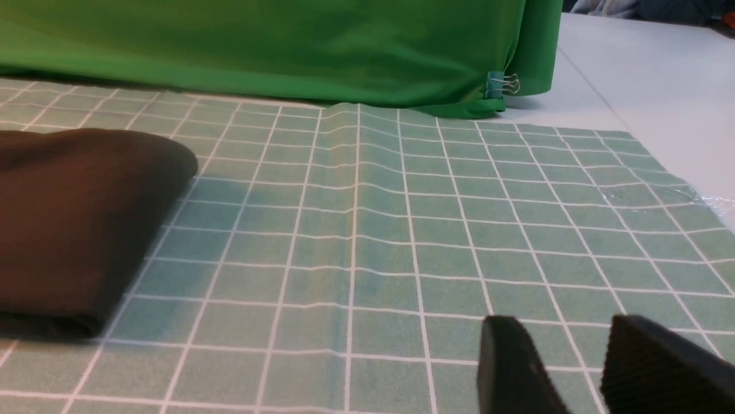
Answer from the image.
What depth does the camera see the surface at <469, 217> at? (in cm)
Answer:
Approx. 46 cm.
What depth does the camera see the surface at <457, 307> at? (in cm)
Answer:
Approx. 36 cm.
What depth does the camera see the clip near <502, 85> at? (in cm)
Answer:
Approx. 65 cm.
